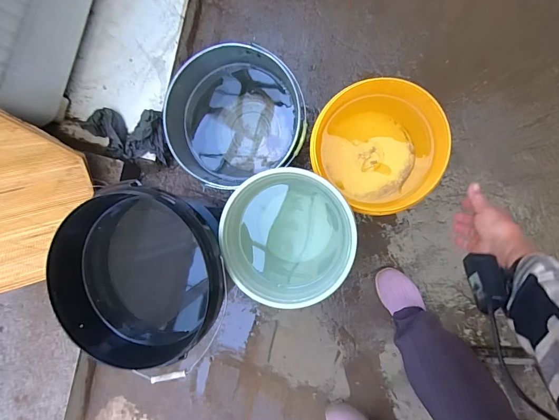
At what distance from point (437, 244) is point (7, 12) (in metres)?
1.094

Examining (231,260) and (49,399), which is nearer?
(231,260)

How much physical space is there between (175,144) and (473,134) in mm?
743

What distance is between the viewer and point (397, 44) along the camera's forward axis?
89.9 cm

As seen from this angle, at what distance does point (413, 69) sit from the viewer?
90.8cm

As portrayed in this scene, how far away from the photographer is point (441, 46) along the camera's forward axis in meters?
0.897

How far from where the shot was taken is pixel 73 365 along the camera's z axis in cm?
97.9

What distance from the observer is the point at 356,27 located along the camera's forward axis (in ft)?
3.011

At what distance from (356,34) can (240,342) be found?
91.3 centimetres

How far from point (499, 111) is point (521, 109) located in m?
0.056

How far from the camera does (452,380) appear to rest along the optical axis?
0.525m

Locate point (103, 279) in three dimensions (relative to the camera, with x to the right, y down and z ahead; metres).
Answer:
(-0.410, 0.161, 0.796)

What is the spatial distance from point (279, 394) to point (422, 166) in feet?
2.433

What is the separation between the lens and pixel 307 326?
96.3 centimetres

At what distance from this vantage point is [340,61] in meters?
0.926

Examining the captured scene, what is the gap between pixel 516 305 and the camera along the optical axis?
371 millimetres

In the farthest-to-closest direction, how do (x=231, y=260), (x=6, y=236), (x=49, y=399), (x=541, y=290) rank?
(x=49, y=399) → (x=6, y=236) → (x=231, y=260) → (x=541, y=290)

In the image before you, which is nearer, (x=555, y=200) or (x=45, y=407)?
(x=555, y=200)

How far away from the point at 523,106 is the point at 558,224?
1.019 feet

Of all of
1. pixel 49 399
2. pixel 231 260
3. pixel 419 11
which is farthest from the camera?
pixel 49 399

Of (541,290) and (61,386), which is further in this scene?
(61,386)

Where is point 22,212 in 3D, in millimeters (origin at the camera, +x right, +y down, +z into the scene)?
(-636, 7, 846)

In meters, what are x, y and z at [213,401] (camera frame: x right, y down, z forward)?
(-0.195, 0.564, 1.010)
